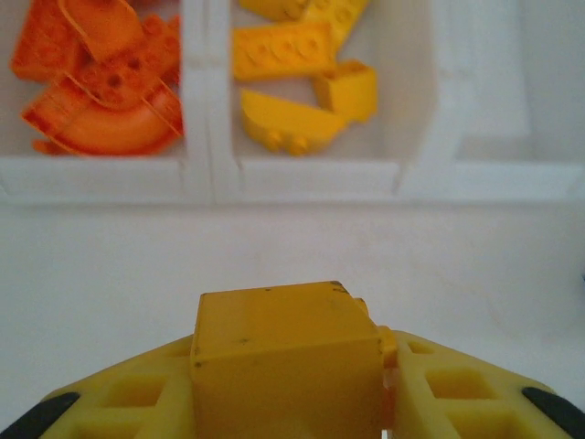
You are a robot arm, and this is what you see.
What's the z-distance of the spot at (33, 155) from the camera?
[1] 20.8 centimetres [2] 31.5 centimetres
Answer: [1] 20.8 centimetres
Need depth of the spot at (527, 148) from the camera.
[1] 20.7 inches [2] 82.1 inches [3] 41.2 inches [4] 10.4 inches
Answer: [4] 10.4 inches
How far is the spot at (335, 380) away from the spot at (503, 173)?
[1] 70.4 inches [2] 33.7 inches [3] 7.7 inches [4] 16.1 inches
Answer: [3] 7.7 inches
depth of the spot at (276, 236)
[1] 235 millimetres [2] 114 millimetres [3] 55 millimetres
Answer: [1] 235 millimetres
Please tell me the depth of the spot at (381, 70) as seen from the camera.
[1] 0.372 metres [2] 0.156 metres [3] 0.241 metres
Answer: [3] 0.241 metres
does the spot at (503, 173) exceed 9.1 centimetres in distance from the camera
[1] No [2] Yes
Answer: [2] Yes
